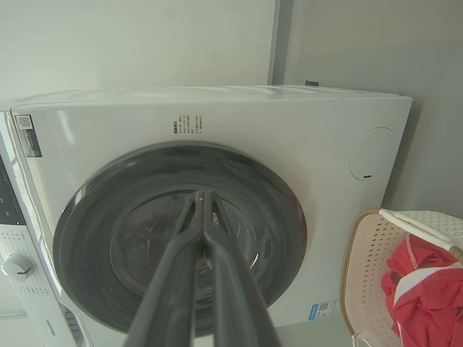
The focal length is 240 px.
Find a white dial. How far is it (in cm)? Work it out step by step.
Location: (18, 269)
Edge pixels: (7, 257), (27, 277)
Apparent size = sqrt((27 - 7)^2 + (277 - 257)^2) = 28 px
Real size ≈ 5.8 cm
Distance from the camera = focal length * real size / apparent size = 240 * 5.8 / 28 = 49.7 cm
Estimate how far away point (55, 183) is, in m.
0.412
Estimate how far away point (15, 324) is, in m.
1.511
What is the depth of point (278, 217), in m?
0.465
